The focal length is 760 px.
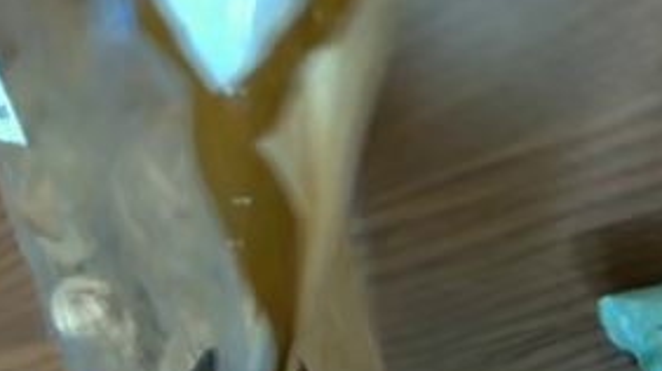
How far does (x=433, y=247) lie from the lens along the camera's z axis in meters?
0.32

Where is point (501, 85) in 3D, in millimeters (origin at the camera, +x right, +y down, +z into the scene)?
(67, -40, 310)

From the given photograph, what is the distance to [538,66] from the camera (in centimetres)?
30.6

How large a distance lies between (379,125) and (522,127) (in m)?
0.06

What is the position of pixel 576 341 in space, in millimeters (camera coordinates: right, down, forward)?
(94, 59, 313)

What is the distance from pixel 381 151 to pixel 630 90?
0.320 feet

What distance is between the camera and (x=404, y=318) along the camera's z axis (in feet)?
1.07

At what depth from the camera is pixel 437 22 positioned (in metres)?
0.31

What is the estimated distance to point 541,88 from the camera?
1.005 ft

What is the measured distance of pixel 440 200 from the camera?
0.32 meters

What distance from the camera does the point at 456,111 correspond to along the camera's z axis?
1.032 feet

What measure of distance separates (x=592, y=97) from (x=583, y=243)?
0.06 meters

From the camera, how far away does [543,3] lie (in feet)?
0.99

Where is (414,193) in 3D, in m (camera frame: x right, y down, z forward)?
(0.034, 0.003, 0.322)

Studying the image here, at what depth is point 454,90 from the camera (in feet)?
1.03
